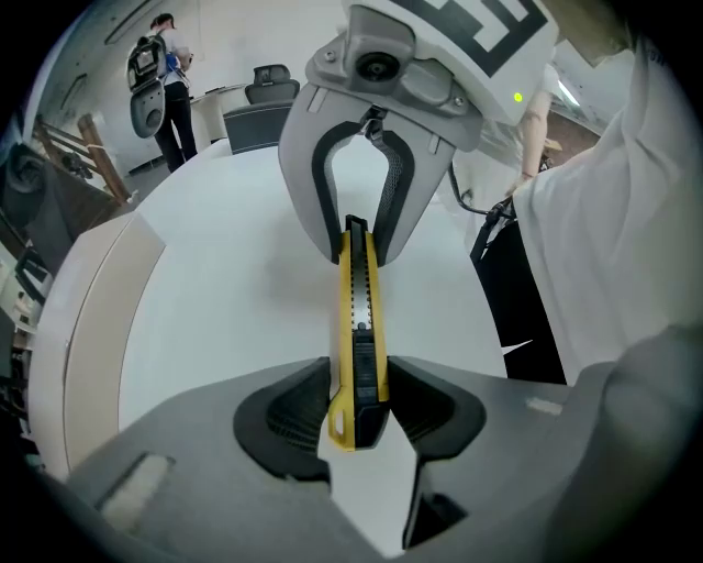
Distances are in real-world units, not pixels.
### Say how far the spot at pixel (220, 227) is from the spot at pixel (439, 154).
22.7cm

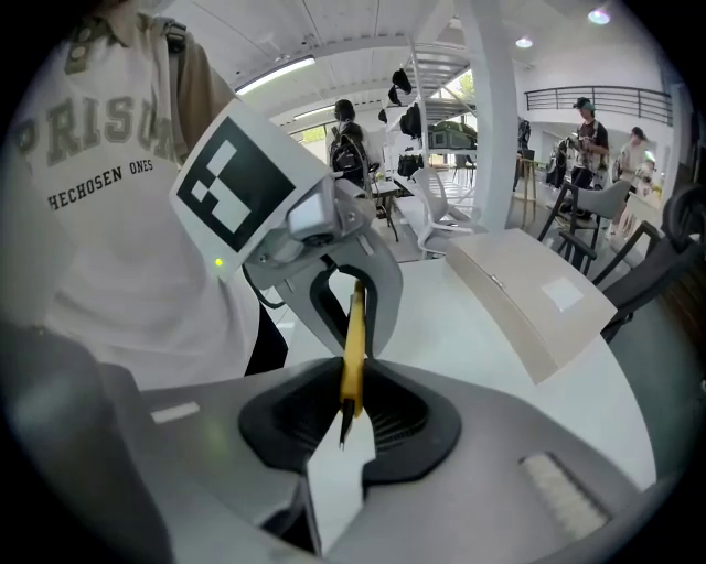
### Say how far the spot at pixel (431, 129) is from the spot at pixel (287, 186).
172.9cm

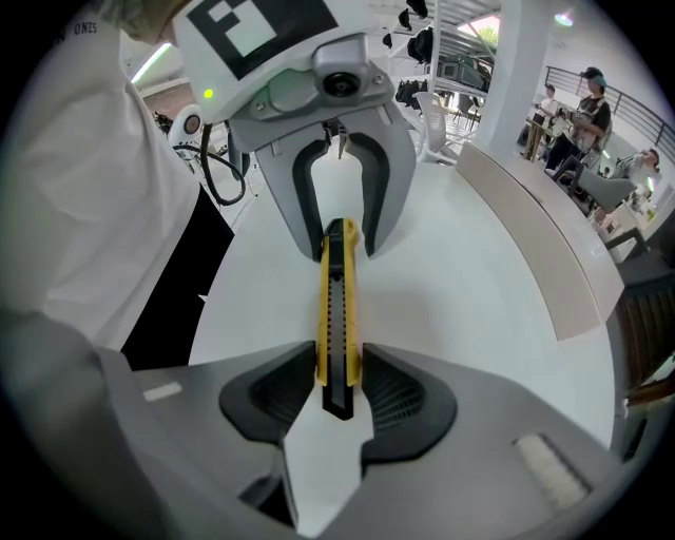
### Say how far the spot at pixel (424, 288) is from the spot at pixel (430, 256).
3.7cm

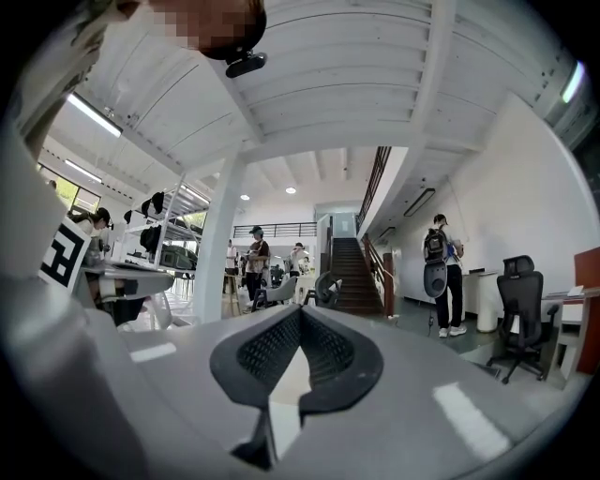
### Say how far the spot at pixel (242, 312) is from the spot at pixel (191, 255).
160.3cm

